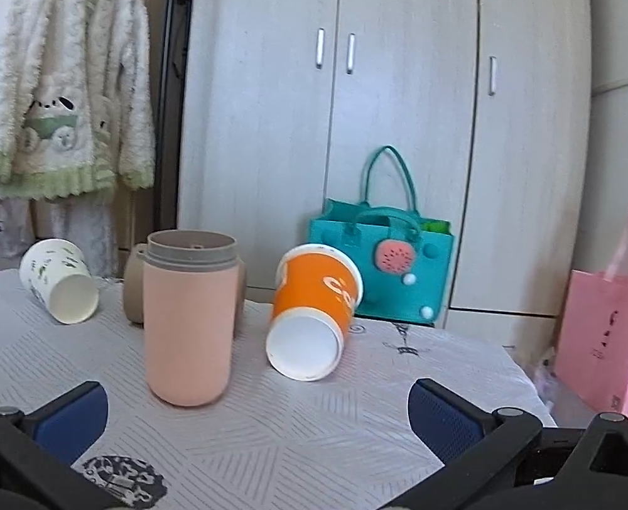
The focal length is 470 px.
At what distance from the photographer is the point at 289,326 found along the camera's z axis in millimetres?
354

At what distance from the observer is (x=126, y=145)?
3.290ft

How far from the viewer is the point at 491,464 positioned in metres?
0.072

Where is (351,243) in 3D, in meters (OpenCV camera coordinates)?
(0.074, -0.023, 0.922)

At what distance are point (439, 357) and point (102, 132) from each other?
31.51 inches

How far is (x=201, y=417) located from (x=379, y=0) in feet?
3.396

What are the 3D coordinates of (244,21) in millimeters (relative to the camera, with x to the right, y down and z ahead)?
(-151, -557, 1009)

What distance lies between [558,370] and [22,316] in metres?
1.074

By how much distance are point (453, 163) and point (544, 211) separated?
0.933 ft

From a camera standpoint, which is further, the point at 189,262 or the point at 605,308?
the point at 605,308

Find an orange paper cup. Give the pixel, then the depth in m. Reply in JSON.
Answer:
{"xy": [314, 319], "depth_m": 0.350}

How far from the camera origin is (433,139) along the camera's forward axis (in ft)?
3.528

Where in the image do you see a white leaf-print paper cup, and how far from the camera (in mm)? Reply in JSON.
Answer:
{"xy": [59, 287], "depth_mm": 379}

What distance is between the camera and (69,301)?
15.37 inches

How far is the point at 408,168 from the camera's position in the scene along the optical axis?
42.86 inches

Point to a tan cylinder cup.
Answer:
(133,291)

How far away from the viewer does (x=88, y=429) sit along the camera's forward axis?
0.102 meters

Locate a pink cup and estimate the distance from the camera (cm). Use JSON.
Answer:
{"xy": [189, 319], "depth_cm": 27.9}

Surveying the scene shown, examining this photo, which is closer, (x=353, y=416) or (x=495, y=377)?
(x=353, y=416)

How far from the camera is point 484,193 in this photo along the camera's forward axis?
3.620 ft

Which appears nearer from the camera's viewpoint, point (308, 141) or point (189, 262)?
point (189, 262)
